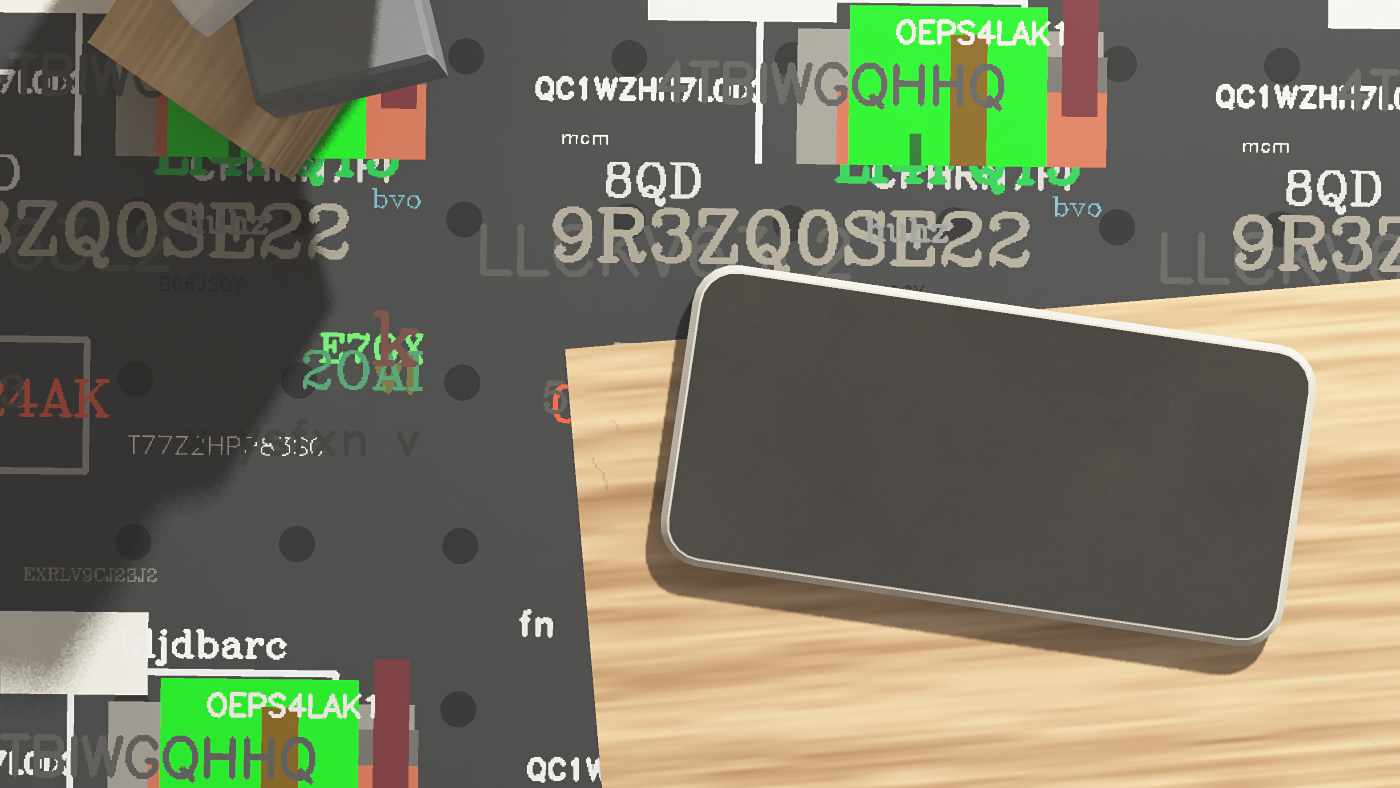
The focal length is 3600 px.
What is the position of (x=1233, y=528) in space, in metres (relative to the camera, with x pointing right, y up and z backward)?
(0.125, -0.031, -0.841)

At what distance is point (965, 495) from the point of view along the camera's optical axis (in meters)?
0.841

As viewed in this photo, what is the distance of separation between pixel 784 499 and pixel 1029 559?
0.059m

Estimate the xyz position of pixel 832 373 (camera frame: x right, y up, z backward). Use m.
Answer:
(0.031, 0.005, -0.841)

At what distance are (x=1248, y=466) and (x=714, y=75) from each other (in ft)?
0.509

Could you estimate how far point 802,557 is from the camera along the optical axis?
0.841 m

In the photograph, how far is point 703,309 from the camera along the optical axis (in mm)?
841

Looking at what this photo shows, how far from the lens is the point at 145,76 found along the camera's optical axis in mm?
803

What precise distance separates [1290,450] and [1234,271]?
4.5 centimetres

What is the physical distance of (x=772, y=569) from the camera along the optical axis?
2.760ft

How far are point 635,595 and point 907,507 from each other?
0.067 m

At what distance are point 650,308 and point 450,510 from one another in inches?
2.64

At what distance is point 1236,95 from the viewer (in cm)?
85.0

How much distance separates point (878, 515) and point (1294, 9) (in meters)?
0.155

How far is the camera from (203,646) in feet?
2.786

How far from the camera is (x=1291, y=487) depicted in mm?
841

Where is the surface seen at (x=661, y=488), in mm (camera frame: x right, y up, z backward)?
(-9, -22, -849)

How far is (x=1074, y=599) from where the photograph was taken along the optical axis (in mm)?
841
